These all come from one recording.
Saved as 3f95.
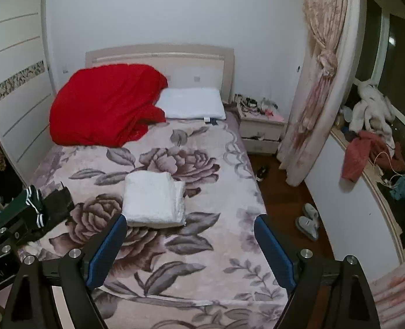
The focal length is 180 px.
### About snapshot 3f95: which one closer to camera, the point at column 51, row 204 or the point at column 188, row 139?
The point at column 51, row 204.

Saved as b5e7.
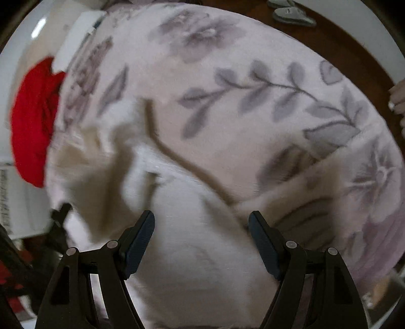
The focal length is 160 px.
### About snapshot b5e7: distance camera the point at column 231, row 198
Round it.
0.2 m.

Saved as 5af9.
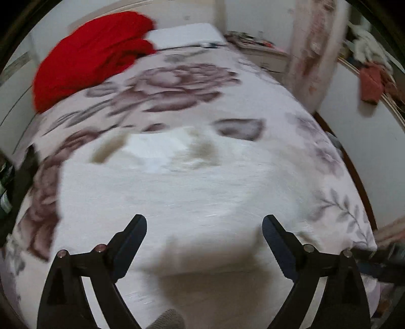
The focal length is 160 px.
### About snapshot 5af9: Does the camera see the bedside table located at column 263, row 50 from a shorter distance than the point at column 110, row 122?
No.

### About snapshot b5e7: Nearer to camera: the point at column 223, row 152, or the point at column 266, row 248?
The point at column 266, row 248.

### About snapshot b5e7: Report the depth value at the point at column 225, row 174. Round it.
0.2 m.

